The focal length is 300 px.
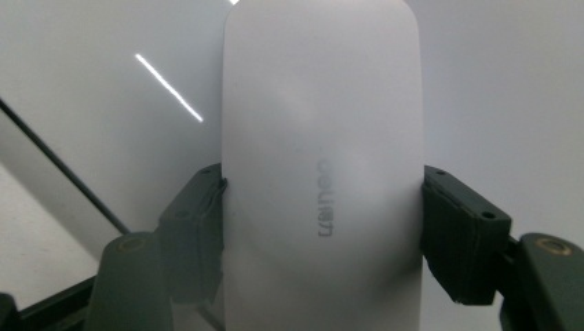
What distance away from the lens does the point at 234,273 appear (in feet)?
0.29

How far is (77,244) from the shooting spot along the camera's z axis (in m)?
0.12

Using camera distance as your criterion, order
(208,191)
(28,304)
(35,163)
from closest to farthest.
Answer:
1. (208,191)
2. (28,304)
3. (35,163)

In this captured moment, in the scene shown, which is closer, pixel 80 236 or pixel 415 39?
pixel 415 39

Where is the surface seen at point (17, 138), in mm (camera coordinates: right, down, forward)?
(-121, -12, 131)

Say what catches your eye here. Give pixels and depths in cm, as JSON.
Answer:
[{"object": "white eraser", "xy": [321, 166], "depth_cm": 8.6}]

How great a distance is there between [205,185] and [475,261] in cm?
7.0

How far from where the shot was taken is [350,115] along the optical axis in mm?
87

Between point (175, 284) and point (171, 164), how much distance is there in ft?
0.18

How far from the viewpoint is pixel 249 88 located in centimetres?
8.8

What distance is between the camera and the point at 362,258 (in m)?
0.09

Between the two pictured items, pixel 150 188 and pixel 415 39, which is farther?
pixel 150 188

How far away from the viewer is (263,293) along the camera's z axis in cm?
8.9

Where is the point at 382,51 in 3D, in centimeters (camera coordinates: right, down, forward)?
(2.7, -3.4, 8.8)

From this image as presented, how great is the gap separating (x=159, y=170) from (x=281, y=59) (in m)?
0.06

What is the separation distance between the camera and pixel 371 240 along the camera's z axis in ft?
0.29

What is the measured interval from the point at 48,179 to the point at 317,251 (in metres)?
0.12

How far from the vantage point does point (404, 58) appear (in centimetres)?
8.9
